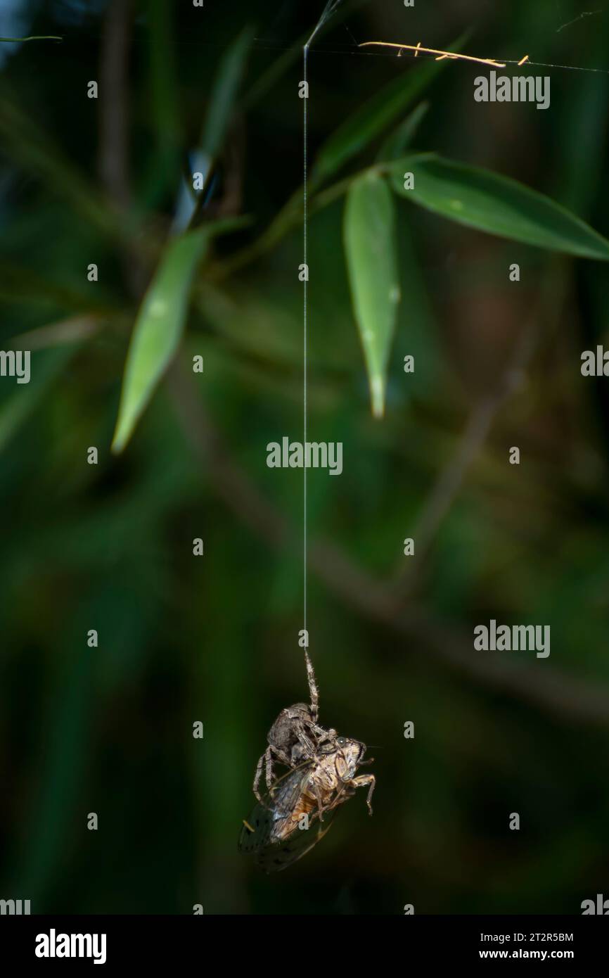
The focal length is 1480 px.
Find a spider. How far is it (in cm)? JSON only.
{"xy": [295, 737], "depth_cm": 29.2}
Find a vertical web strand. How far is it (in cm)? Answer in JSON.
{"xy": [322, 20], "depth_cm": 31.9}
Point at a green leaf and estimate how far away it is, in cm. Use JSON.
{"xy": [373, 275], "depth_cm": 29.9}
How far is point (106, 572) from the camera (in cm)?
45.2
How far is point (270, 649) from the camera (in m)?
0.456
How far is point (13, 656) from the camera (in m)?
0.461
